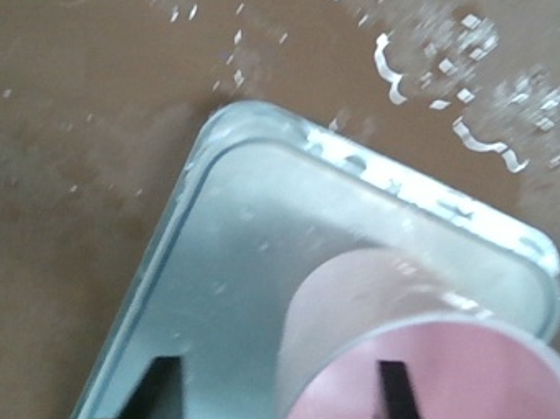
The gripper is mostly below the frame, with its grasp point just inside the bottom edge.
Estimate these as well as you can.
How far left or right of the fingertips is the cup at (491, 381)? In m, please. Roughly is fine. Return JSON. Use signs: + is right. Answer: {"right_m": 0.06}
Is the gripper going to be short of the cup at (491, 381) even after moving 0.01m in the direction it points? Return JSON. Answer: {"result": true}
